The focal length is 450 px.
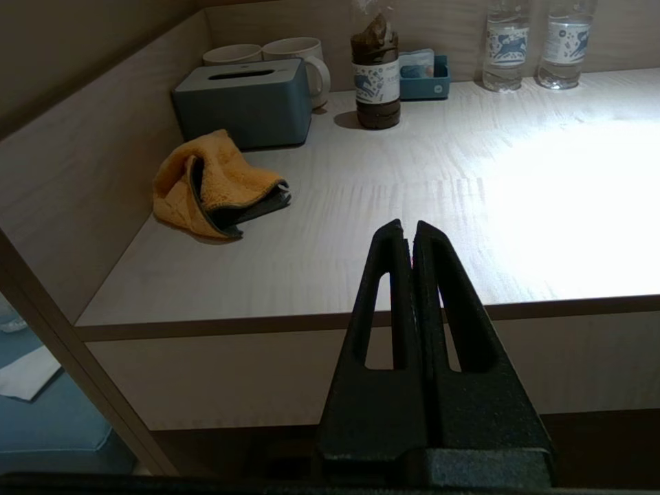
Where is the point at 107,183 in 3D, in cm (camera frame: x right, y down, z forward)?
(-21.7, -6.3, 45.9)

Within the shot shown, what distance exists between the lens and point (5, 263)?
0.353m

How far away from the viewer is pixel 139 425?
1.616ft

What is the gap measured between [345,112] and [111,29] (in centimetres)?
32.7

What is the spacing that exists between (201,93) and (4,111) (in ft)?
0.825

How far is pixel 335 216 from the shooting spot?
0.480 m

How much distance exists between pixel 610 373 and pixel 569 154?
26.7 cm

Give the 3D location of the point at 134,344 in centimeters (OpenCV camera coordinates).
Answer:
(-17.0, 8.5, 40.6)

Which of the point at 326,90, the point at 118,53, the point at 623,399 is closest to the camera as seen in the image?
the point at 623,399

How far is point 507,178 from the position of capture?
0.497m

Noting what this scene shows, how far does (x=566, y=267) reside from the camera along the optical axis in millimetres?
373

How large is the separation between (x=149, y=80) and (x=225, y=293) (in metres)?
0.299

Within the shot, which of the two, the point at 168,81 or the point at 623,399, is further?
the point at 168,81

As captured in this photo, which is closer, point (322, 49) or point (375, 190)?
point (375, 190)

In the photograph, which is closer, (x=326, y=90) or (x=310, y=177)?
(x=310, y=177)

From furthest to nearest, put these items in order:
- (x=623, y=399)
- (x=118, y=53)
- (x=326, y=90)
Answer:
(x=326, y=90)
(x=118, y=53)
(x=623, y=399)

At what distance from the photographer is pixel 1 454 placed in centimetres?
61.2

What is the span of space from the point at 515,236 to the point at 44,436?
63.6 cm

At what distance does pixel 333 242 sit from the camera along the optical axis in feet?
1.457

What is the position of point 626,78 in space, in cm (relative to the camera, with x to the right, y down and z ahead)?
(48.4, -27.7, 68.8)

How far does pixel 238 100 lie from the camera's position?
23.03 inches

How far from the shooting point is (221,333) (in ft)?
1.280

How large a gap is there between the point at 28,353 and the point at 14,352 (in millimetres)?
35
